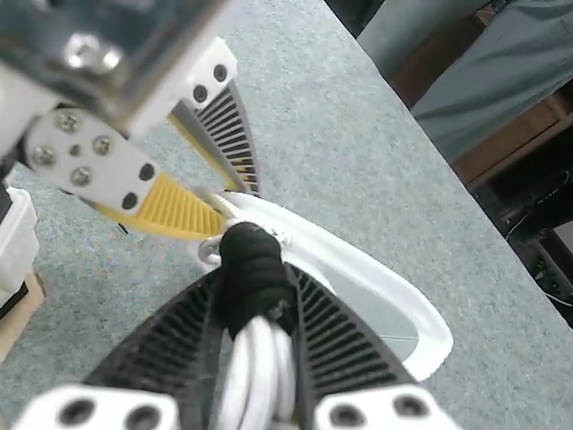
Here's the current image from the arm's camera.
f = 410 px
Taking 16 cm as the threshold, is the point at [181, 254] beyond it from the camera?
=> Yes.
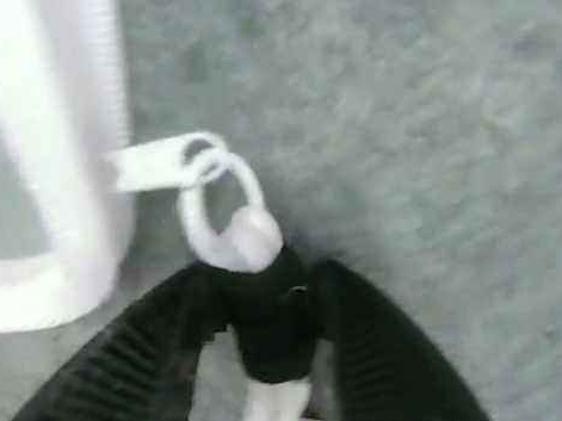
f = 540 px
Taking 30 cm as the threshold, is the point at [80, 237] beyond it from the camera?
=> No.
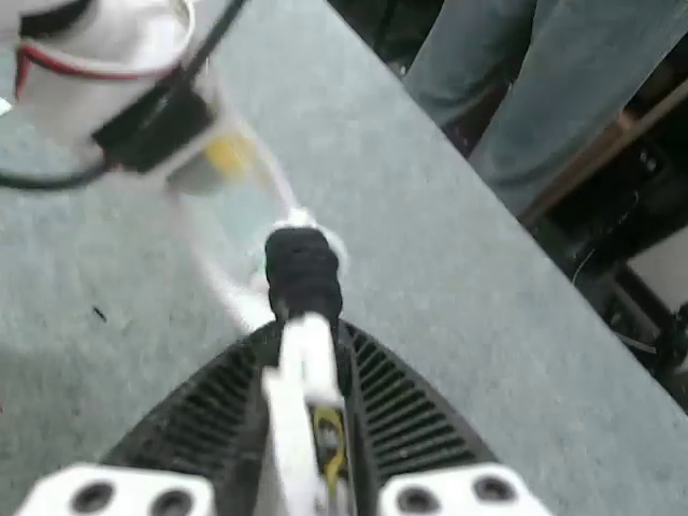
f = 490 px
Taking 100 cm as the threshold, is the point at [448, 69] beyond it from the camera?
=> No.
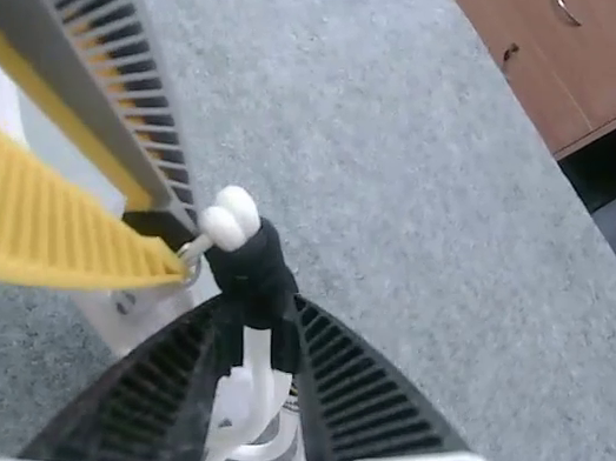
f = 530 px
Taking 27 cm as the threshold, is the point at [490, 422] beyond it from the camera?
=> Yes.
